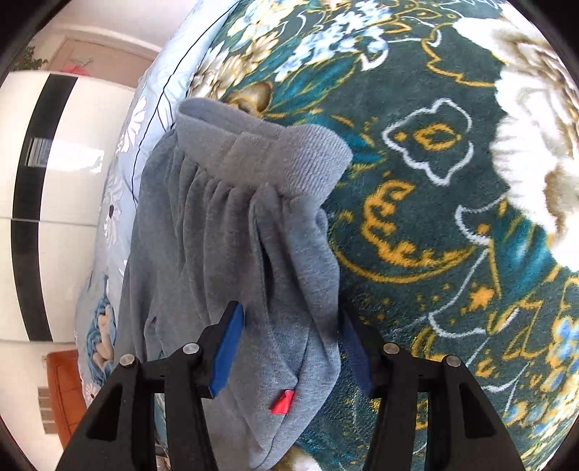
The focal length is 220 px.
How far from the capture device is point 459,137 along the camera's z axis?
0.262 feet

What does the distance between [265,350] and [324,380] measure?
4.0cm

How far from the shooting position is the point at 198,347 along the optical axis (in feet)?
0.248

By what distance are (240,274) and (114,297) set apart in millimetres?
501

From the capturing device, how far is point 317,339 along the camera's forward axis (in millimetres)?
113

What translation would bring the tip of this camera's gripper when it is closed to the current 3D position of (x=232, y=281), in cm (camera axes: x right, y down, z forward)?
(-3.6, -1.7, 0.5)

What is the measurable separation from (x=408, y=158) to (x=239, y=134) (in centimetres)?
11.8

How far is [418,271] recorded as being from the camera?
0.096m

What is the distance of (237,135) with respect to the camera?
0.148 meters

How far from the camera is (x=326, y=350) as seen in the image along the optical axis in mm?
111

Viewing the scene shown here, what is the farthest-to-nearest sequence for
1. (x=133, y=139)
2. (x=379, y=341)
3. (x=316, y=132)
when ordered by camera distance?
1. (x=133, y=139)
2. (x=316, y=132)
3. (x=379, y=341)

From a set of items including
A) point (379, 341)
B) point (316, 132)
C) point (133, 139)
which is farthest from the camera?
point (133, 139)

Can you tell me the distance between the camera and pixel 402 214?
0.334ft

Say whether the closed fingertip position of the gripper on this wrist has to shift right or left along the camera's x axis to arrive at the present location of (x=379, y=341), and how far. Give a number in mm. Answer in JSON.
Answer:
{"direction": "right", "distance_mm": 36}

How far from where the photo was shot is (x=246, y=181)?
0.437 ft

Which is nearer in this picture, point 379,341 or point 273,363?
point 379,341

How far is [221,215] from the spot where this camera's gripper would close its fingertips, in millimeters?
76

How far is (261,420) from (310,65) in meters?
0.275

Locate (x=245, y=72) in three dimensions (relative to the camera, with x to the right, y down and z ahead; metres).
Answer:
(-0.051, -0.207, 0.196)

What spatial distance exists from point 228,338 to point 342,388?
0.264ft

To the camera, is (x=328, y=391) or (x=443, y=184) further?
(x=328, y=391)

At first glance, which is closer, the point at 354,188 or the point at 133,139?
the point at 354,188

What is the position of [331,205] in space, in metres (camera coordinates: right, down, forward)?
(0.025, -0.025, 0.127)

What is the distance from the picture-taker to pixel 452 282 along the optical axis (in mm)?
85

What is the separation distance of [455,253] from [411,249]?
24 mm

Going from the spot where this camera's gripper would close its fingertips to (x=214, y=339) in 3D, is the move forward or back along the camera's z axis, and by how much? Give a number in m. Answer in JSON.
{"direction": "back", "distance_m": 0.044}

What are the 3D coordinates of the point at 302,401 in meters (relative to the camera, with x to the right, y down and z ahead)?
(0.008, 0.093, 0.113)
